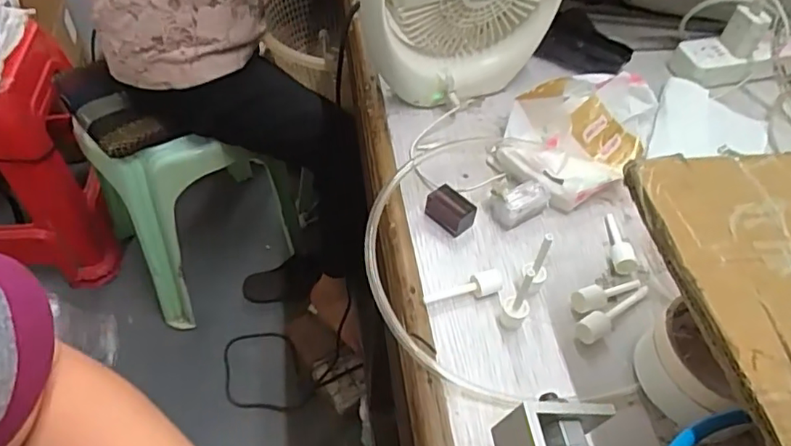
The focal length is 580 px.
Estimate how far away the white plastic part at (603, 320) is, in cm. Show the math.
Endpoints: (576, 338), (648, 292)
True size ~ 6.6 cm
Size in the image = sqrt((648 - 576)**2 + (338 - 292)**2) = 85 px
Depth = focal length * true size / size in the image = 580 * 6.6 / 85 = 45.0 cm
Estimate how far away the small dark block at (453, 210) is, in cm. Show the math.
Endpoints: (429, 193), (470, 227)
True size ~ 4.6 cm
Size in the image = sqrt((470 - 429)**2 + (227 - 193)**2) = 53 px
Depth = focal length * true size / size in the image = 580 * 4.6 / 53 = 50.3 cm
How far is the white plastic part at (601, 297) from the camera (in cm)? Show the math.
Endpoints: (570, 303), (641, 285)
True size ~ 5.7 cm
Size in the image = sqrt((641 - 570)**2 + (303 - 285)**2) = 73 px
Depth = focal length * true size / size in the image = 580 * 5.7 / 73 = 45.3 cm
